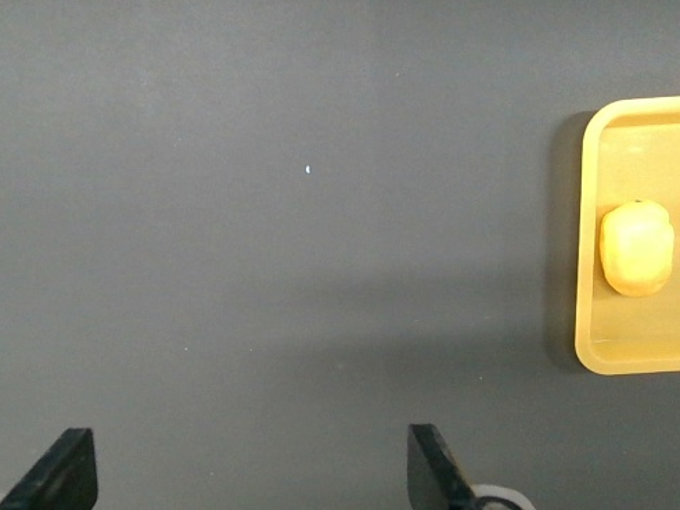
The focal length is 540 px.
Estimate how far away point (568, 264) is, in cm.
53.0
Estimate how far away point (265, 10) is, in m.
0.494
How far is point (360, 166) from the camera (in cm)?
51.6
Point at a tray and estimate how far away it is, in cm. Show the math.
Pixel: (657, 148)
Edge pixels: (650, 99), (650, 372)
Apparent span = 372 - 99 = 273 px
True span ≈ 26.4 cm
Distance = focal length · true span / apparent span = 540 · 26.4 / 273 = 52.2 cm
